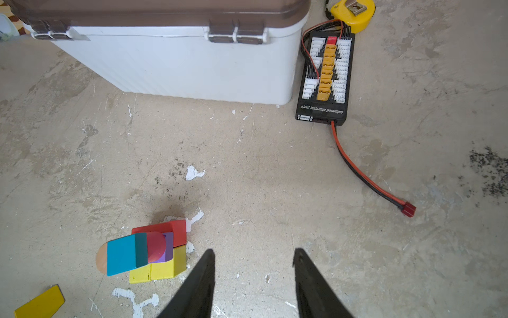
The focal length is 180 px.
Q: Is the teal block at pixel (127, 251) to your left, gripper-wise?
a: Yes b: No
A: a
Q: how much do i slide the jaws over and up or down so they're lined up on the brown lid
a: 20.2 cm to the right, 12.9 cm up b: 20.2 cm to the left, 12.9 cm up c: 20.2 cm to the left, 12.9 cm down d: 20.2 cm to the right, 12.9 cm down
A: b
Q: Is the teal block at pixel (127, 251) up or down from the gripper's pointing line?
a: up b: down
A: b
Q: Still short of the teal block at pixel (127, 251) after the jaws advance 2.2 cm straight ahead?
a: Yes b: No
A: a
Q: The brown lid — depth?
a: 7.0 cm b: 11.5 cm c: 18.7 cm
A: c
